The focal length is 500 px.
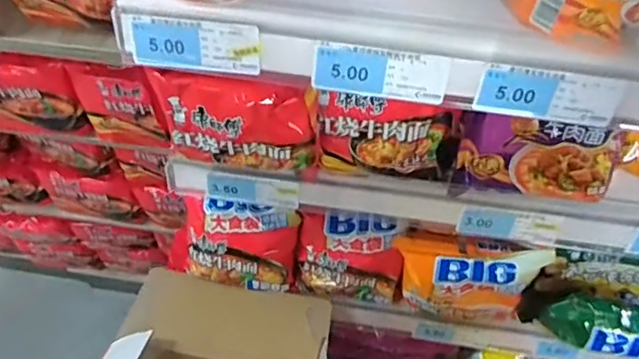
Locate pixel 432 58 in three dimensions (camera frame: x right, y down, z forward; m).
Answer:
(0.081, -0.087, 0.360)

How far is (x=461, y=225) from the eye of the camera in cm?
52.2

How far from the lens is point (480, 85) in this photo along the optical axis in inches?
14.38

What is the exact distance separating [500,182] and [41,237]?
1149 mm

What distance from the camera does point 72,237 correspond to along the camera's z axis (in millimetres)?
1244

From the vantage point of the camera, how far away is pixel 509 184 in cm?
48.2

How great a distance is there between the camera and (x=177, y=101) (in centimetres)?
41.4

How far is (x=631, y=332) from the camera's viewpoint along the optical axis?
0.530 metres

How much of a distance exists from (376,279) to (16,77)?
1.883 feet

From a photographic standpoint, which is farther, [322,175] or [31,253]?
[31,253]

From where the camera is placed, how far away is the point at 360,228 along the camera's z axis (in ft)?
1.925

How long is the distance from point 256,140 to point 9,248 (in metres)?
1.263

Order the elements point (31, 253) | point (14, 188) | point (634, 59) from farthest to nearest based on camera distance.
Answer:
point (31, 253) > point (14, 188) > point (634, 59)

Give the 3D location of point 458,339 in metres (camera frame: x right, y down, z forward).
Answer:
(0.190, 0.220, 0.689)

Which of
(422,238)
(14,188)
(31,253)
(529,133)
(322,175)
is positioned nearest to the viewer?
(529,133)

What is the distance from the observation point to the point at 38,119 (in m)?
0.778

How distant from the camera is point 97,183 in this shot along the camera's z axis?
3.211ft

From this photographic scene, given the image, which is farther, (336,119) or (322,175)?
(322,175)

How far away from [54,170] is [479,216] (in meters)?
0.831

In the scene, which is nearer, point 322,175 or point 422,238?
point 322,175

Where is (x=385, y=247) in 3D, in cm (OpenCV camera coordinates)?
(7.8, 8.1, 59.5)

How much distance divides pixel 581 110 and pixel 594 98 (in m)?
0.012

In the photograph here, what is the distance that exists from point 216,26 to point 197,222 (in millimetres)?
306
